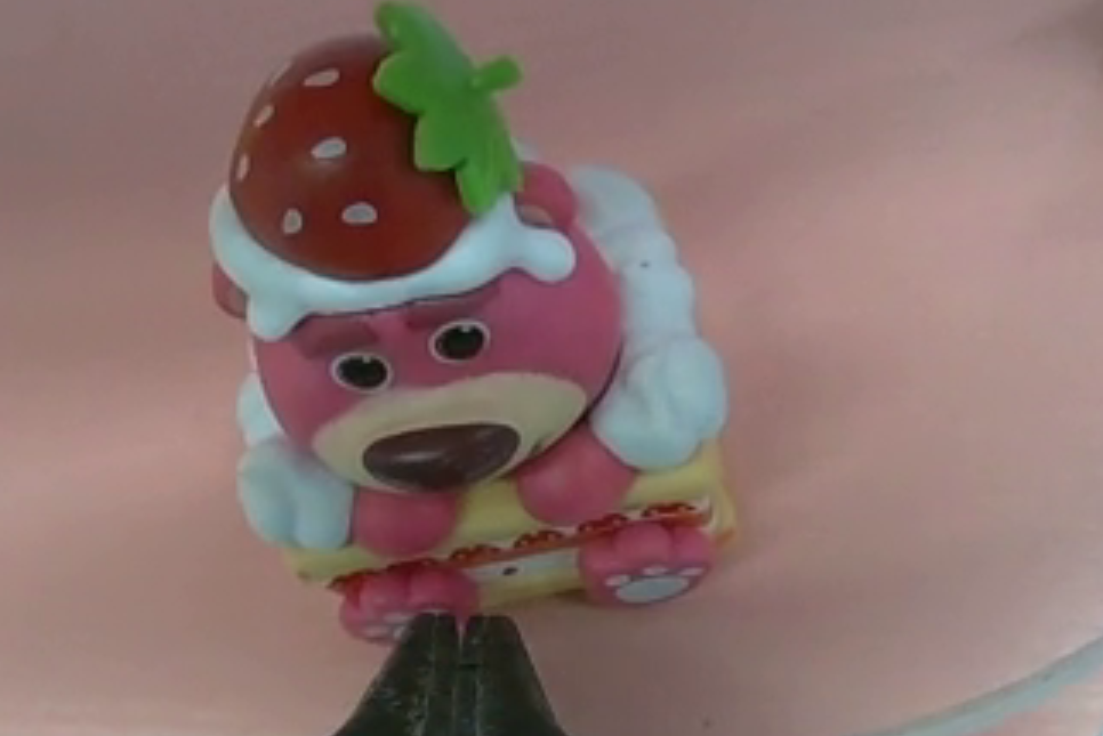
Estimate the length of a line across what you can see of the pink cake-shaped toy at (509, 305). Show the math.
True size ≈ 4.4 cm
Edge pixels: (251, 340), (689, 281)
Apparent size = sqrt((689 - 251)^2 + (340 - 281)^2) = 442 px
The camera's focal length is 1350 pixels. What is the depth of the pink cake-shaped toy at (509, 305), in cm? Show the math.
Distance from the camera = focal length * true size / apparent size = 1350 * 4.4 / 442 = 13.4 cm
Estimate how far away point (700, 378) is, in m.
0.132
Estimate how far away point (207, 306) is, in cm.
19.1
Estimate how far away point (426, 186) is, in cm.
10.9
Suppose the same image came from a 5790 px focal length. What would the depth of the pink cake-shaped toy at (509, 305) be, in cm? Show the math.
Distance from the camera = focal length * true size / apparent size = 5790 * 4.4 / 442 = 57.6 cm
